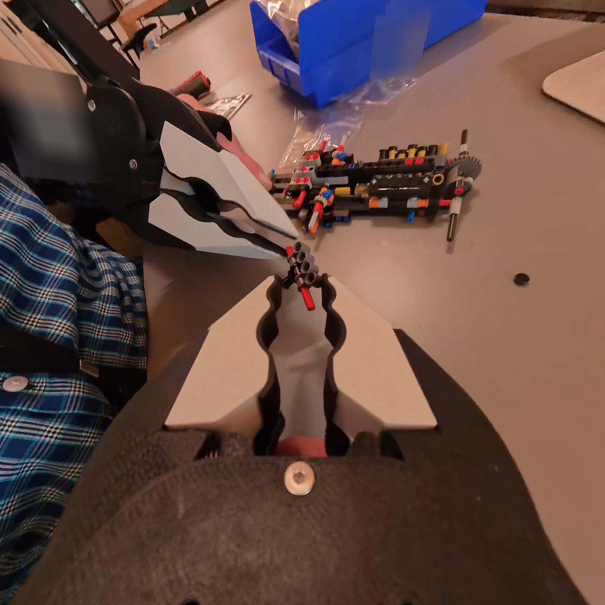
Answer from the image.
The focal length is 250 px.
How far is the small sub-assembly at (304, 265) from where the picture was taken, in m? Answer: 0.144 metres.
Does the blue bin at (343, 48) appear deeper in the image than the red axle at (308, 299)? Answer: Yes.
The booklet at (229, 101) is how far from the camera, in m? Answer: 0.504 metres.
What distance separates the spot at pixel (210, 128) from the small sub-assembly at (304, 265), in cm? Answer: 12.3 centimetres.
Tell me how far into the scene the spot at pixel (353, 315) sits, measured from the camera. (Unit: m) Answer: 0.101 metres.
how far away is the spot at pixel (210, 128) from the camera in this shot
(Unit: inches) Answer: 6.9 inches.
